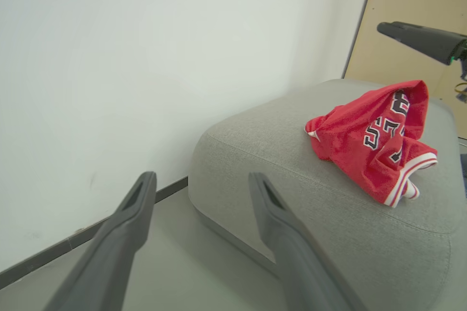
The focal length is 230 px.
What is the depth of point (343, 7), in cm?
124.7
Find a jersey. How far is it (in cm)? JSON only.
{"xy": [365, 135], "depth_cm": 37.2}
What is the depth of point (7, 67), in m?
0.418
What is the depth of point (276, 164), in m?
0.471
